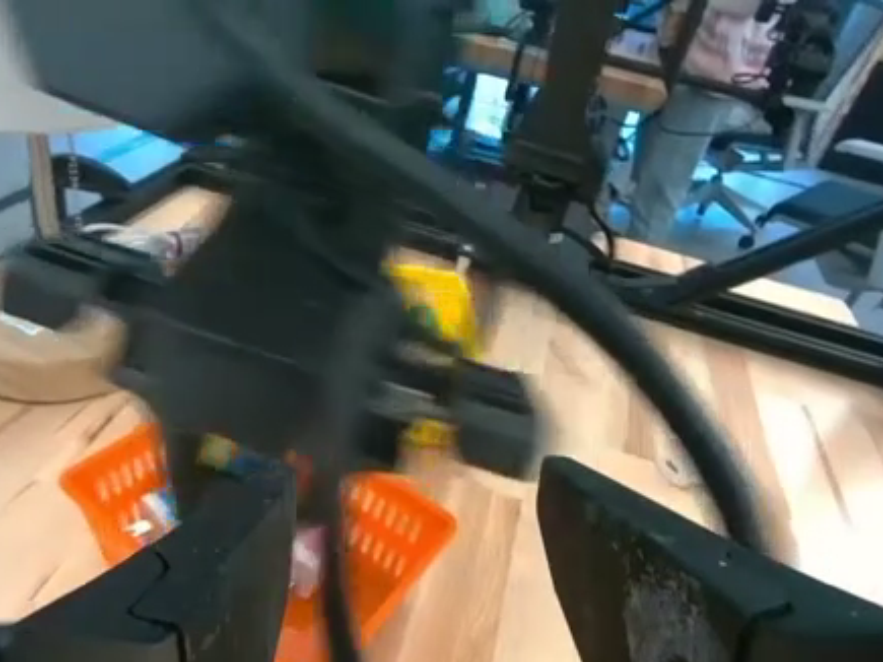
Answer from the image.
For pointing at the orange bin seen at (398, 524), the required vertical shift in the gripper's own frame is down.
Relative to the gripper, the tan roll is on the left.
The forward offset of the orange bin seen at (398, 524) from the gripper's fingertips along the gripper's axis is 18.7 cm.
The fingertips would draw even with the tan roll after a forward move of 27.4 cm.
